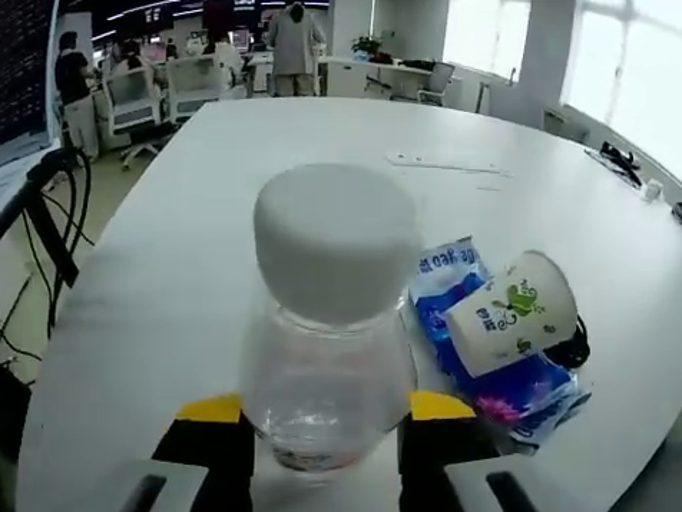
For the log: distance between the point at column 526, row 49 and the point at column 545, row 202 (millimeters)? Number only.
3221
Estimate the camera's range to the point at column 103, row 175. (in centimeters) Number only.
203.1
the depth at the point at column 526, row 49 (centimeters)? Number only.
224.3
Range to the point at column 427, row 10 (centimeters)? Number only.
374.6
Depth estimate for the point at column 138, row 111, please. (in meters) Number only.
1.912
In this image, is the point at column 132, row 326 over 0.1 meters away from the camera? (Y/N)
Y.
